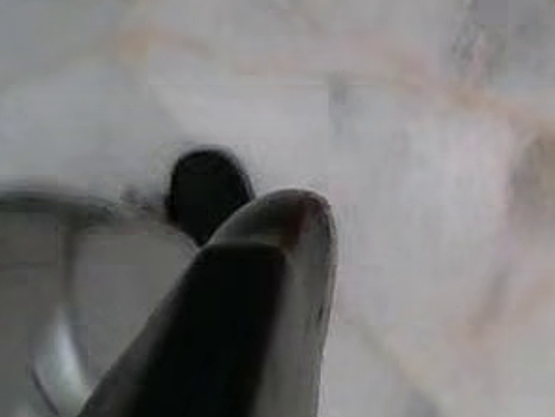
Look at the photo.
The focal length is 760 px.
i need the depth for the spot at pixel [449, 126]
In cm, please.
about 63.3 centimeters
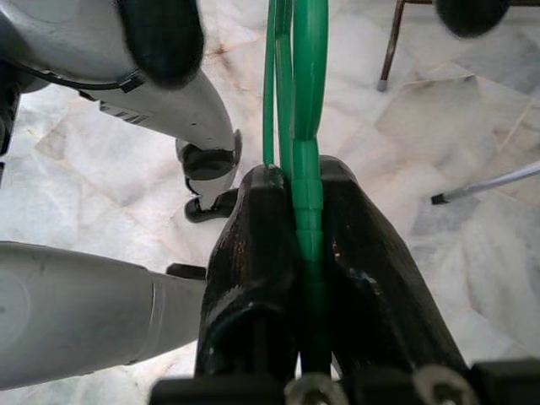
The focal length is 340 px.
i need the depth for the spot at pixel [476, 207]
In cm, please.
about 83.5 centimeters
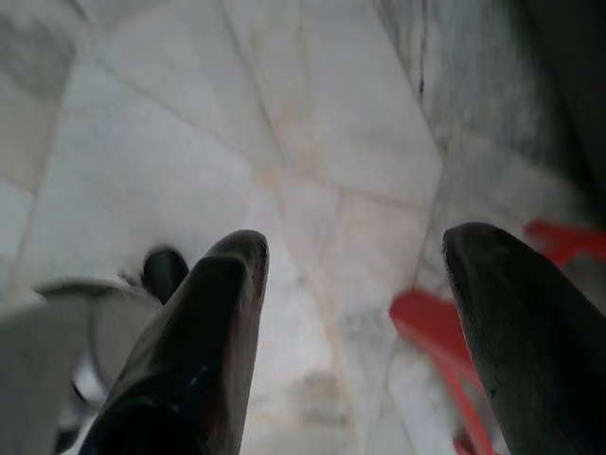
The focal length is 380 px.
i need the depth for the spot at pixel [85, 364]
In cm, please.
about 25.4 centimeters
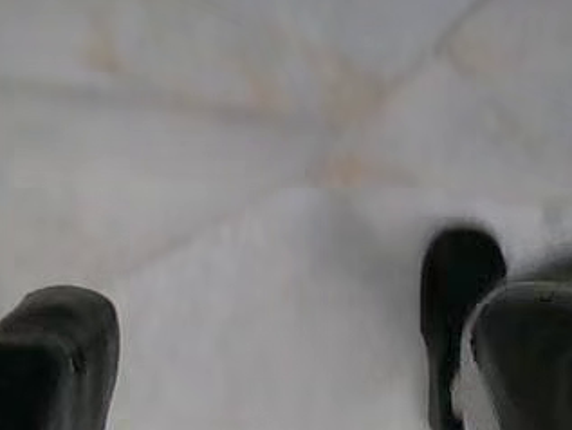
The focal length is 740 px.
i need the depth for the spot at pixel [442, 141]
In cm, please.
about 62.9 centimeters
